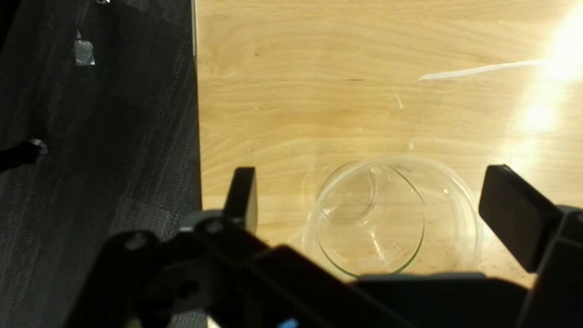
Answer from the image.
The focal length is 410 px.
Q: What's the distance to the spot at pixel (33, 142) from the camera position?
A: 1.12 metres
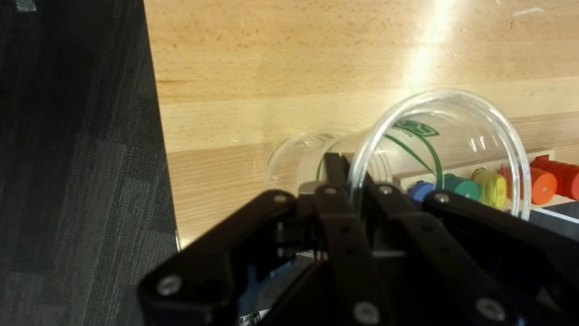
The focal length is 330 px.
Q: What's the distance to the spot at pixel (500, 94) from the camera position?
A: 0.38 metres
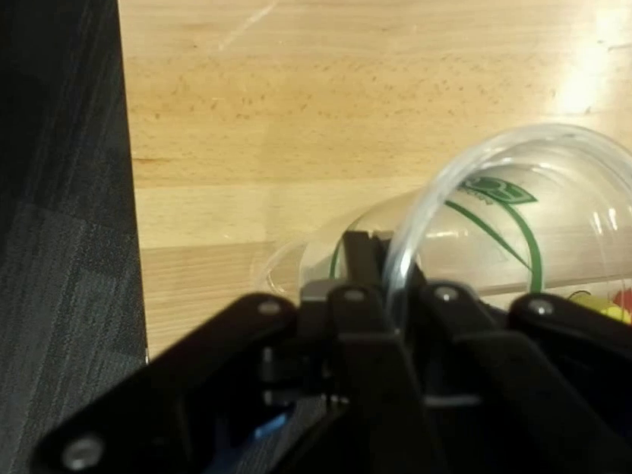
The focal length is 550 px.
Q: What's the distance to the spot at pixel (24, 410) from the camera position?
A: 1.29 metres
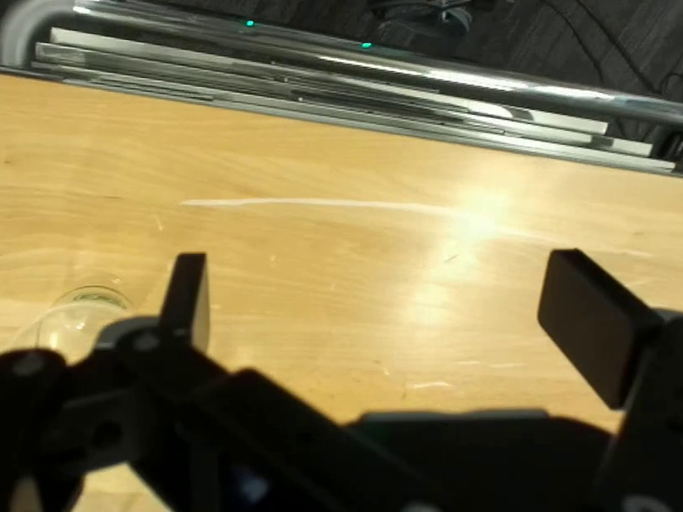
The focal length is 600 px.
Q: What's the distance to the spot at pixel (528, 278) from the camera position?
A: 0.54 metres
